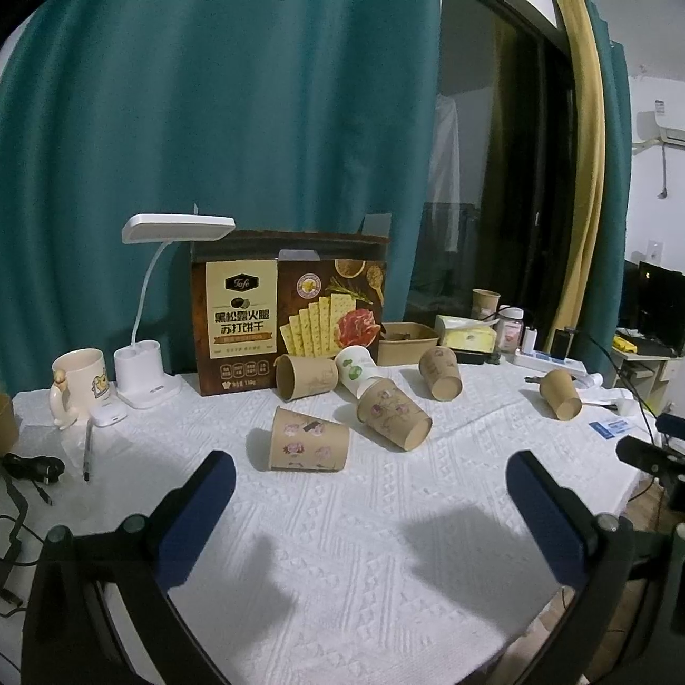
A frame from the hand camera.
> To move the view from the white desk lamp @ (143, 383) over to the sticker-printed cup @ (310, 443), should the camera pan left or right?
right
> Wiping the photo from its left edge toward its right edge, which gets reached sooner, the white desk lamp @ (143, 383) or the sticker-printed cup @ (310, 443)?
the white desk lamp
